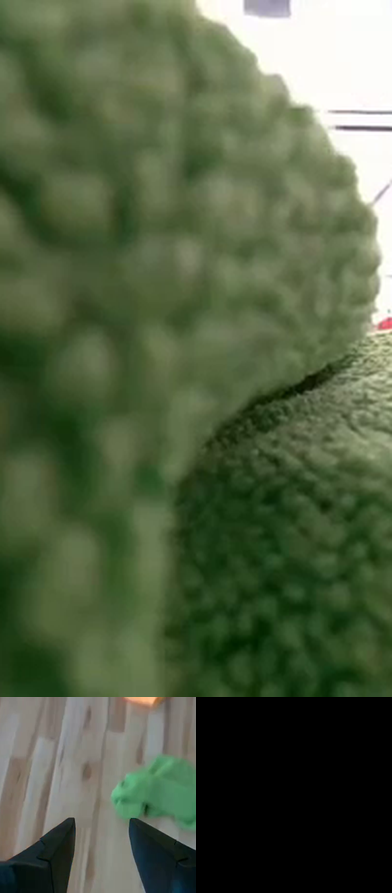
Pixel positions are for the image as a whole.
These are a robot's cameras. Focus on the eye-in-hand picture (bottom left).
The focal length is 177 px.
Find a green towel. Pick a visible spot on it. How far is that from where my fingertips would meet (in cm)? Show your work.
Where the fingertips would meet: at (104, 827), depth ≈ 11.0 cm
Green towel: at (166, 800), depth ≈ 31.8 cm
Ahead = object depth - fingertip depth = 31.8 - 11.0 = 20.8 cm
Right of the fingertips ≈ 13.1 cm
Down from the fingertips ≈ -1.2 cm
Distance = √(ahead² + right² + down²) = √(20.8² + 13.1² + (-1.2)²) = 24.6 cm
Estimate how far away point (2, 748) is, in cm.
34.5
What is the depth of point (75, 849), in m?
0.328
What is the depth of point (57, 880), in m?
0.065
